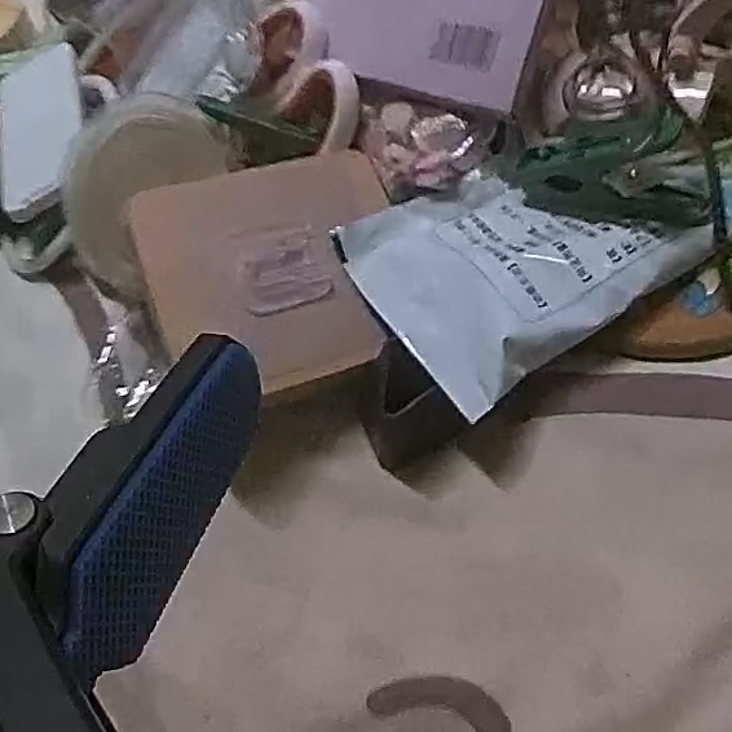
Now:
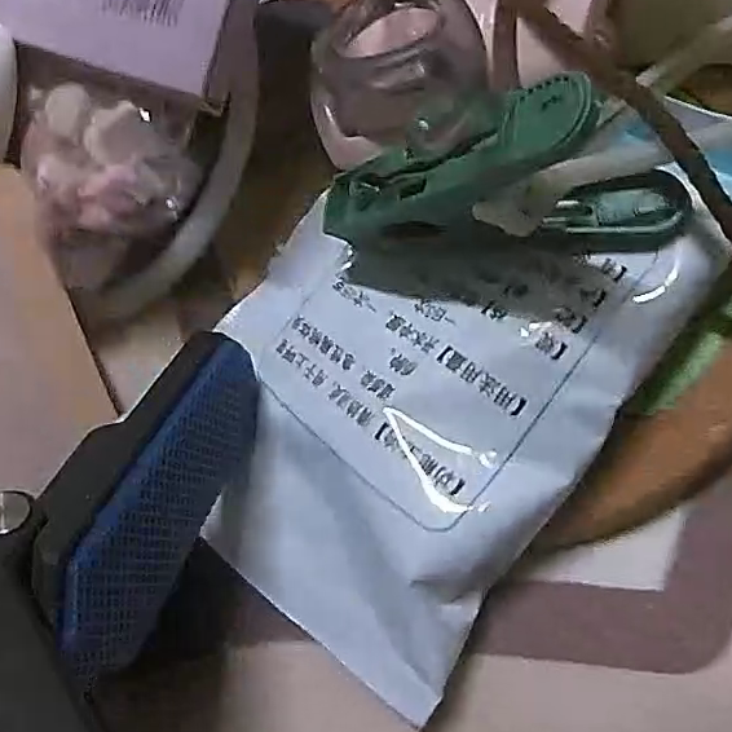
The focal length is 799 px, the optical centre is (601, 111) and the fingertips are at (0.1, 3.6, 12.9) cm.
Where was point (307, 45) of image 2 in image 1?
[548, 80]
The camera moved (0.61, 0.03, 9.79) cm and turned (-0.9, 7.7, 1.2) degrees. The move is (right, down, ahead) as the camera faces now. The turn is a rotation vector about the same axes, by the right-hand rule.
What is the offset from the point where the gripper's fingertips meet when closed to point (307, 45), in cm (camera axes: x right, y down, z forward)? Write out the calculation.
Match in image 1: (548, 80)
Lens distortion: too large to triangulate
Depth ≈ 14.4 cm
Right of the camera ≈ -5.6 cm
Down from the camera ≈ -1.3 cm
From the fingertips = (right, down, depth) − fingertips = (-5.6, -1.3, 14.4) − (0.1, 3.6, 12.9) = (-5.7, -4.9, 1.5) cm
Between the fingers? no
